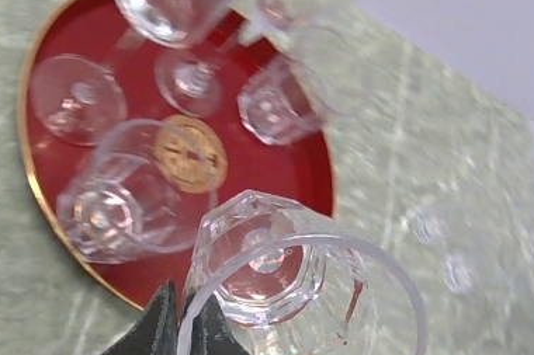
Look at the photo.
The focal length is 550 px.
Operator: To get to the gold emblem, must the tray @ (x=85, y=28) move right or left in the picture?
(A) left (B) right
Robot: B
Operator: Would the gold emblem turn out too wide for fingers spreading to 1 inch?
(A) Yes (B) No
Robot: A
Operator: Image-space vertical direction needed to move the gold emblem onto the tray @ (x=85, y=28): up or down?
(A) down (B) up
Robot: B
